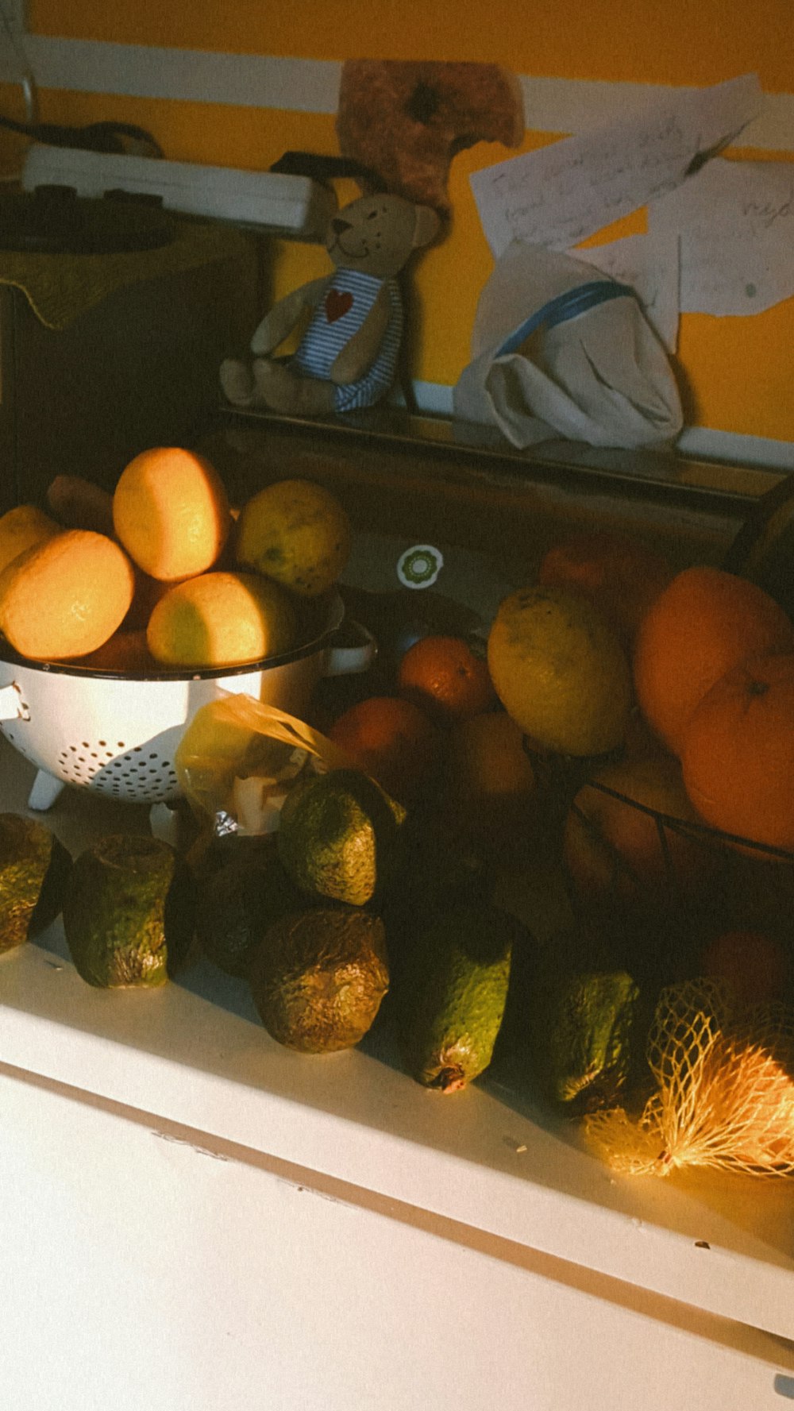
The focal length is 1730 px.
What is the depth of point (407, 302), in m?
1.29
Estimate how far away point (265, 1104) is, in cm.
71.8
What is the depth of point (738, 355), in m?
1.21
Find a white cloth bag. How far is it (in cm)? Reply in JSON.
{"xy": [567, 357], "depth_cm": 119.0}
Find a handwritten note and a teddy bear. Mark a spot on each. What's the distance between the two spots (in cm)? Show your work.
Handwritten note: pixel (610, 167), depth: about 120.3 cm
Teddy bear: pixel (339, 316), depth: about 123.9 cm
Offset across the image: about 21.3 cm
Depth offset = 123.9 - 120.3 = 3.6 cm
Straight-line distance = sqrt(offset across the image^2 + depth offset^2) = sqrt(21.3^2 + 3.6^2) = 21.6 cm
